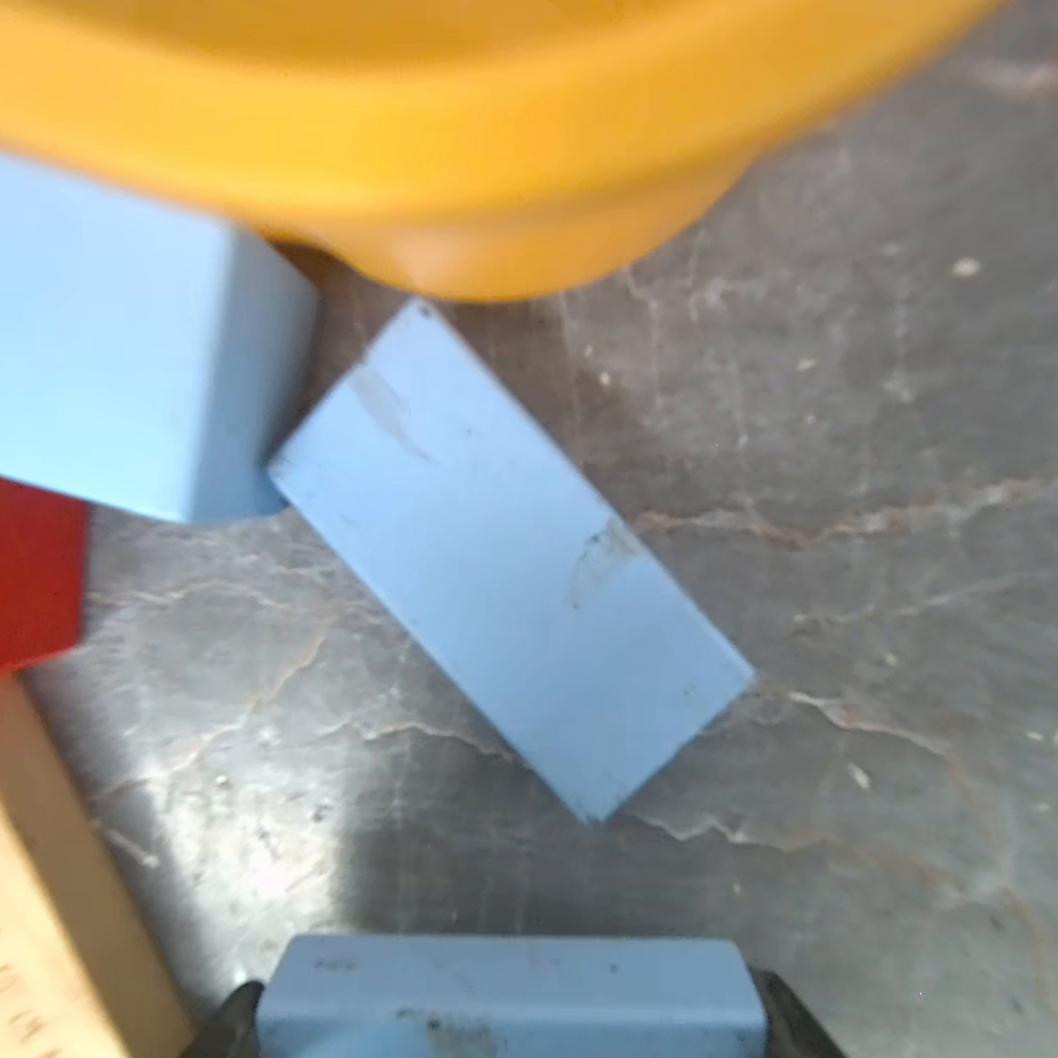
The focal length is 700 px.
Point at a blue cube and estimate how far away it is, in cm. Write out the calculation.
Location: (417, 469)
Edge pixels: (339, 380), (676, 752)
Size in the image = sqrt((676 - 339)**2 + (752 - 380)**2) = 502 px
Real size ~ 6.1 cm
Depth = focal length * real size / size in the image = 700 * 6.1 / 502 = 8.5 cm
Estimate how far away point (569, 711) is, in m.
0.09
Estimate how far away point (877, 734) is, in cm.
10.2
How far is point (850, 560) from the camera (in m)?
0.10
